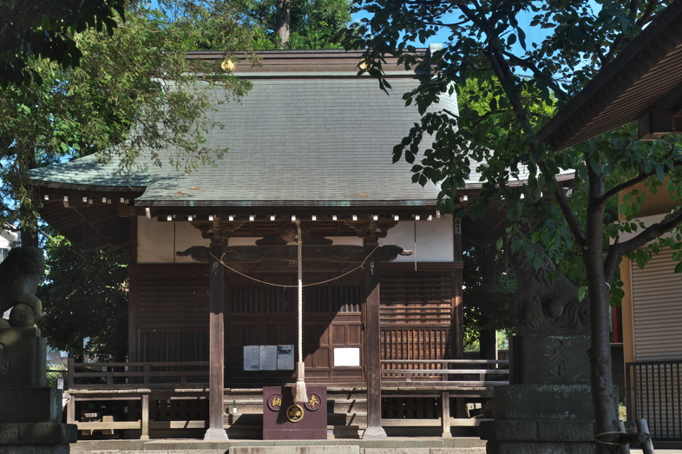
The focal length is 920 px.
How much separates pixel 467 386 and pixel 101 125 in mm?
7769

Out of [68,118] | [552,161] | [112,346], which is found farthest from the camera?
[112,346]

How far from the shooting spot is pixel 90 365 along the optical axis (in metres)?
16.1

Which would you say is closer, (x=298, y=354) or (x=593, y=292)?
(x=593, y=292)

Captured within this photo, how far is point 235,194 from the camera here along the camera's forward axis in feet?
52.4

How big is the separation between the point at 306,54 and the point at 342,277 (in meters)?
6.20

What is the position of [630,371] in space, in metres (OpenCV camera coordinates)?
(5.16, 2.59, 16.66)

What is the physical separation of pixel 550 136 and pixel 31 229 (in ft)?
44.3

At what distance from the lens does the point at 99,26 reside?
7904 millimetres

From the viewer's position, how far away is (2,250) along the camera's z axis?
1763 inches

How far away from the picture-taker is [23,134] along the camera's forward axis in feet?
40.6

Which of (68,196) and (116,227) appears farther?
(116,227)

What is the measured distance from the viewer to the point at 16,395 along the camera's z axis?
24.4 ft

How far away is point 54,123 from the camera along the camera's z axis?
1764cm

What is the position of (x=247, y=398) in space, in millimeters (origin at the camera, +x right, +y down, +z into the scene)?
(-1660, 3041, 16395)

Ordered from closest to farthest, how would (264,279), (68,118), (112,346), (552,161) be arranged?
(552,161) < (68,118) < (264,279) < (112,346)

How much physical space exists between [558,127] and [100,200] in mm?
11897

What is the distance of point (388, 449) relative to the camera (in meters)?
15.2

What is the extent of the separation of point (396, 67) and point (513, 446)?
14.4 metres

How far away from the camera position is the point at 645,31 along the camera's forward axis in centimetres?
439

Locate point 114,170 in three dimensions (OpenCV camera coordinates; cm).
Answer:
(-417, -104, 1687)

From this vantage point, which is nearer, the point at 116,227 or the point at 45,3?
the point at 45,3

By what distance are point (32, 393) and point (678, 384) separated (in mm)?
11507
